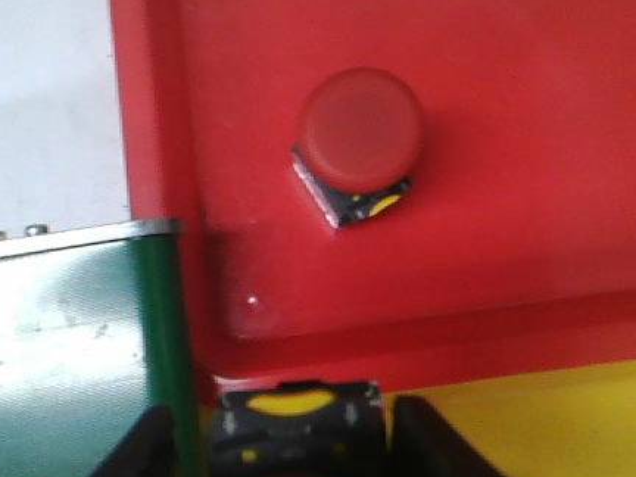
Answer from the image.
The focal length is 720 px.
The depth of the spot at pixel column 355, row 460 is 0.100 m.
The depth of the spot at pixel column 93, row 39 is 0.299 m.
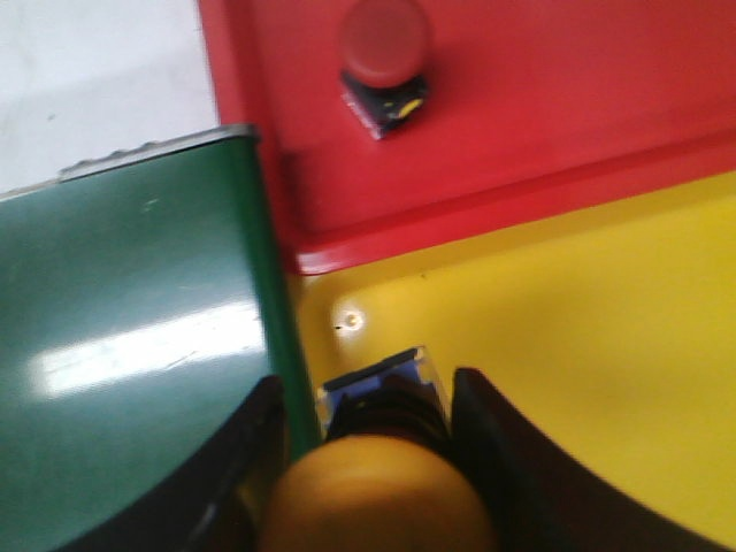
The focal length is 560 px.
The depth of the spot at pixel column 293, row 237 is 0.281 m.
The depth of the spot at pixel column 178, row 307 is 0.231 m.
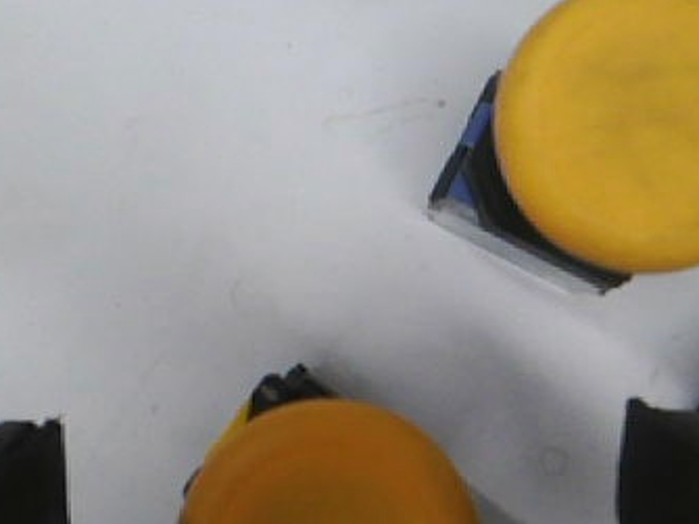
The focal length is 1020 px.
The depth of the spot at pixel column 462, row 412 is 0.204 m.
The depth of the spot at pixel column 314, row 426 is 0.130 m.
